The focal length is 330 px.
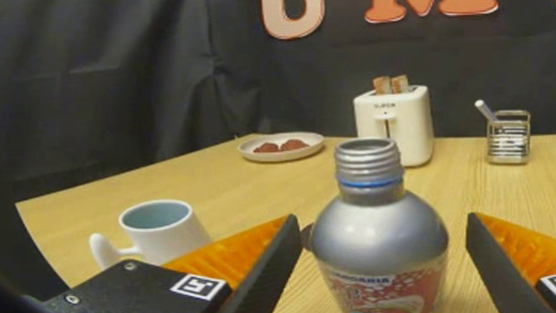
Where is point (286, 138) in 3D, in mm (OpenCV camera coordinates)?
(23, -59, 925)

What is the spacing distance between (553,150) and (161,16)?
122.1cm

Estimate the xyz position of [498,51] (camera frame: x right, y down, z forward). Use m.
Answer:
(0.552, -0.300, 0.649)

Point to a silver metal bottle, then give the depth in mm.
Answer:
[379, 244], 148 mm

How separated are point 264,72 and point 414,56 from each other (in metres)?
0.546

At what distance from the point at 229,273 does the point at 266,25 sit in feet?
3.639

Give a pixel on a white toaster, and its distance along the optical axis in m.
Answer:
[395,123], 0.561 m

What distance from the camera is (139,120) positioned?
1005mm

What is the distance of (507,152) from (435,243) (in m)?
0.459

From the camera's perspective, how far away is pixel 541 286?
0.071 metres

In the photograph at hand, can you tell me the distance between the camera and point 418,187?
48.6cm

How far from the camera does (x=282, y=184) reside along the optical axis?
0.605 metres

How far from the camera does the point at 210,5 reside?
1.092 m

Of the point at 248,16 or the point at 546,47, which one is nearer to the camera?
the point at 546,47

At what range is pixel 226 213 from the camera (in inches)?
19.70

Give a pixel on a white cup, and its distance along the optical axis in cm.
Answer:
(156, 230), 28.1 cm

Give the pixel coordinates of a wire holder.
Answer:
(508, 136)

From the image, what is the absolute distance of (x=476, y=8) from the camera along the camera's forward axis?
638 millimetres

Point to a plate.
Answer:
(280, 146)

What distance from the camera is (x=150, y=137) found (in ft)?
3.448

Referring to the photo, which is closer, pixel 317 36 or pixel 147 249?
pixel 147 249

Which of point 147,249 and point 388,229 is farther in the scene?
point 147,249
